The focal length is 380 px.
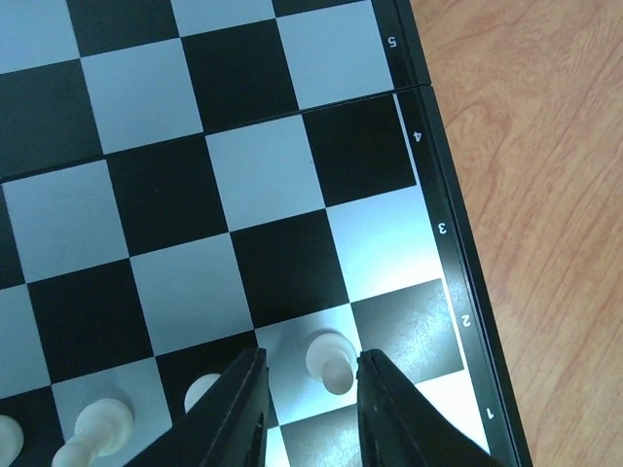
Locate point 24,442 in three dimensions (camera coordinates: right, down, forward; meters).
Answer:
(-0.085, 0.062, 0.113)

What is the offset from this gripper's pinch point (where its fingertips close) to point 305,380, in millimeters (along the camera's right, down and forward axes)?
(-2, 12, 26)

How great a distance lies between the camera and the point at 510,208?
145 mm

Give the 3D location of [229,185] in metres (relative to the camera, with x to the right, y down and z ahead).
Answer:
(-0.025, -0.016, 0.121)

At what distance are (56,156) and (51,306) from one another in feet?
0.152

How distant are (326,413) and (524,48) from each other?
154 millimetres

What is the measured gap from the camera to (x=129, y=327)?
11.7cm

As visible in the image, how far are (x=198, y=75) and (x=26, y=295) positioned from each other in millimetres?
86

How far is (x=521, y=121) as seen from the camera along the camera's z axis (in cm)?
14.7

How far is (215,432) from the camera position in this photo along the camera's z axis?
0.059m

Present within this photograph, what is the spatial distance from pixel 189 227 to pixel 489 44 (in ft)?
0.433

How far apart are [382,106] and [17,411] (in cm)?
14.7

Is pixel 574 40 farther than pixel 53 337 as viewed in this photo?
Yes

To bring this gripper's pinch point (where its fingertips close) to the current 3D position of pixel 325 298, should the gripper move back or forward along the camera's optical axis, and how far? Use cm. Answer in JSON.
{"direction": "forward", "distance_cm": 2.7}

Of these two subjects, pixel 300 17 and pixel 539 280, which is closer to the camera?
pixel 300 17

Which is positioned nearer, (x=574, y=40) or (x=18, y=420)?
(x=18, y=420)

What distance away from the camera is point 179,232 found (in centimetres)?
11.9

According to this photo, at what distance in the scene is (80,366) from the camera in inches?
4.53

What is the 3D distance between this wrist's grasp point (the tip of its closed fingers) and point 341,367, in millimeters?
13

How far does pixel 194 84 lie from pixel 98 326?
3.20 inches

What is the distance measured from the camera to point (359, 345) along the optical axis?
4.82 inches

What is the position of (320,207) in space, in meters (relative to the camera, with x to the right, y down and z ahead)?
(0.004, -0.009, 0.123)

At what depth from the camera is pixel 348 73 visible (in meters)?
0.125

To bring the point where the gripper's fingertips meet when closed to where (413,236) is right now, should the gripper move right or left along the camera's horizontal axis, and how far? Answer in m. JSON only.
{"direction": "right", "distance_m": 0.033}

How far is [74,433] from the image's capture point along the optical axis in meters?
0.114
